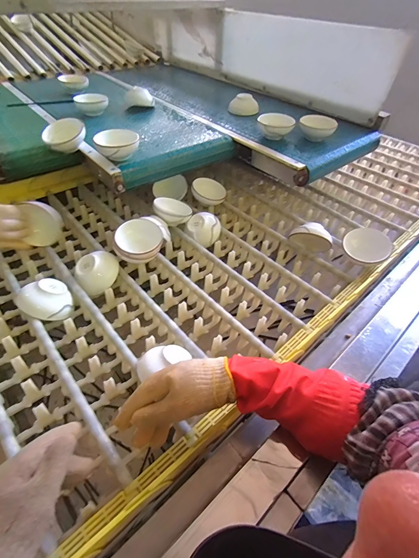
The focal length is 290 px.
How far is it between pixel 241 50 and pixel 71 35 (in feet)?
3.484

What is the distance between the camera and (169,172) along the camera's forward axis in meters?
0.819

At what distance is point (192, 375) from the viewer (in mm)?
384

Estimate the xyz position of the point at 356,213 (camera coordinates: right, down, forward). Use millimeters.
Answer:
(455, -203, 892)

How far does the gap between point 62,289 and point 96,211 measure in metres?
0.391

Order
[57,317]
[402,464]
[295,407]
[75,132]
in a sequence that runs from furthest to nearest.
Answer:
1. [75,132]
2. [57,317]
3. [295,407]
4. [402,464]

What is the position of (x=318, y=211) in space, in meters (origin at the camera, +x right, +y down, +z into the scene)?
(0.336, -0.209, 0.893)

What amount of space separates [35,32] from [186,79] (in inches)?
33.51

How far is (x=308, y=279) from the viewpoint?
74.4cm

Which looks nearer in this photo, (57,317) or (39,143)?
(57,317)

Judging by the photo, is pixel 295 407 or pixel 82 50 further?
pixel 82 50

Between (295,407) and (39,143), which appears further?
(39,143)

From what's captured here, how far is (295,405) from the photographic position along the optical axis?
360 millimetres

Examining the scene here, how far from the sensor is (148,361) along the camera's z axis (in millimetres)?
502

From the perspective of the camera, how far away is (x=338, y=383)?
0.373m

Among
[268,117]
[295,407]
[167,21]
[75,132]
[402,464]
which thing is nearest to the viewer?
[402,464]

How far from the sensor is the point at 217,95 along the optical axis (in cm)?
121.6

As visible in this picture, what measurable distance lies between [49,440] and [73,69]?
1623mm

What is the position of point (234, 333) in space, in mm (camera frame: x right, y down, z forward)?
(51, 114, 604)

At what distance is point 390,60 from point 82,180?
995 millimetres

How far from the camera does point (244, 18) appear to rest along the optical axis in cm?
107.5

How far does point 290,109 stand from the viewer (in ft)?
3.631

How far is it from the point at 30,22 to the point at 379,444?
2.189 m
